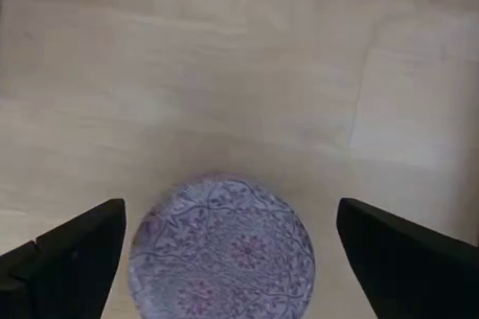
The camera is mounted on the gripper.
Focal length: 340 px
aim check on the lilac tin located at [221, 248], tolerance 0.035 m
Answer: yes
